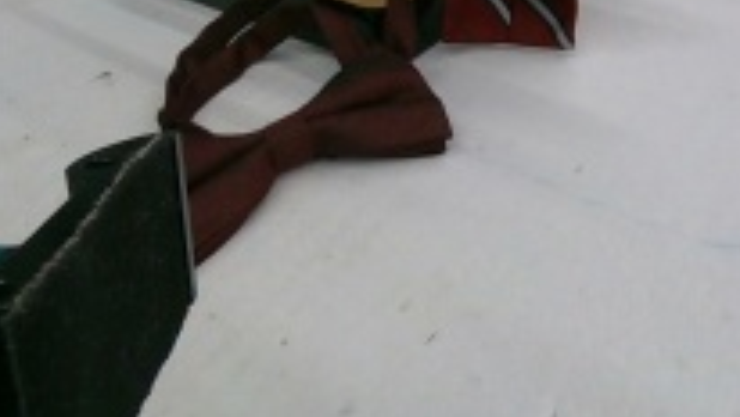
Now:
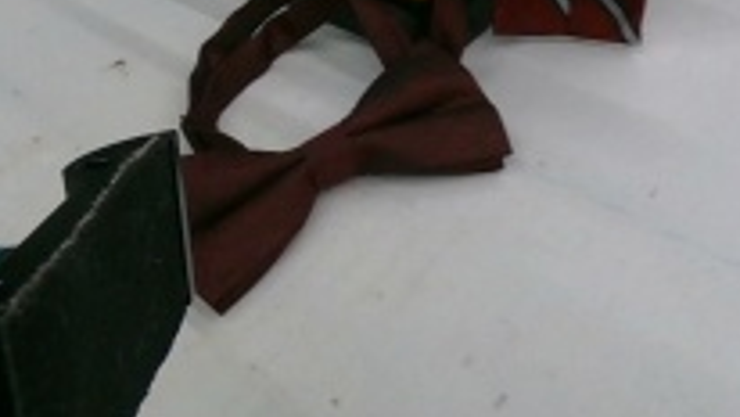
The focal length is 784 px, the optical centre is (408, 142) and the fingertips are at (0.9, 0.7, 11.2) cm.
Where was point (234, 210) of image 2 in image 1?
[201, 183]
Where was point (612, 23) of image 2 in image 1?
[548, 30]
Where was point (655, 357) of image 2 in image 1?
[573, 300]
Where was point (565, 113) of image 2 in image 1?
[504, 106]
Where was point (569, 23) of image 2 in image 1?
[510, 31]
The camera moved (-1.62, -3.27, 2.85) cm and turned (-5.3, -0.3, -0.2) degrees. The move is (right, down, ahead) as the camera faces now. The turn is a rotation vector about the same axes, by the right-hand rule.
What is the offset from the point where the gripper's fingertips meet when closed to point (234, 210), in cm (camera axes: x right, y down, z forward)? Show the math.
In image 1: (201, 183)
Lens distortion: small
With the camera's turn undone = (201, 183) rotated by (5.3, 0.3, 0.2) degrees = (205, 110)
Disparity in y = 110 - 210 = -100 px
Pixels from centre = 110 - 142 = -32 px
Depth = (focal length × move down - pixels from centre × move ahead) / disparity = (784 × (-3.27) - (-32) × 2.85) / (-100) = (-2563.68 - (-91.2)) / (-100) = -2472.48 / (-100) = 24.7 cm
Right of the camera = (x - centre x) × depth / focal length = (234 - 408) × 24.7 / 784 = -5.5 cm
Down from the camera = (y - centre y) × depth / focal length = (210 - 142) × 24.7 / 784 = 2.1 cm
From the fingertips = (right, down, depth) - fingertips = (-5.5, 2.1, 24.7) - (0.9, 0.7, 11.2) = (-6.4, 1.4, 13.5) cm
Is that point where the fingertips would close? no
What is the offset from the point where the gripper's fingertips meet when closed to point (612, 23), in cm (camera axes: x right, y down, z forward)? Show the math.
In image 1: (548, 30)
Lens distortion: small
With the camera's turn undone = (548, 30) rotated by (5.3, 0.3, 0.2) degrees = (555, -45)
Disparity in y = -45 - 23 = -68 px
Pixels from centre = -45 - 142 = -187 px
Depth = (focal length × move down - pixels from centre × move ahead) / disparity = (784 × (-3.27) - (-187) × 2.85) / (-68) = (-2563.68 - (-532.95)) / (-68) = -2030.73 / (-68) = 29.9 cm
Right of the camera = (x - centre x) × depth / focal length = (612 - 408) × 29.9 / 784 = 7.8 cm
Down from the camera = (y - centre y) × depth / focal length = (23 - 142) × 29.9 / 784 = -4.5 cm
From the fingertips = (right, down, depth) - fingertips = (7.8, -4.5, 29.9) - (0.9, 0.7, 11.2) = (6.9, -5.2, 18.7) cm
Is that point where the fingertips would close? no
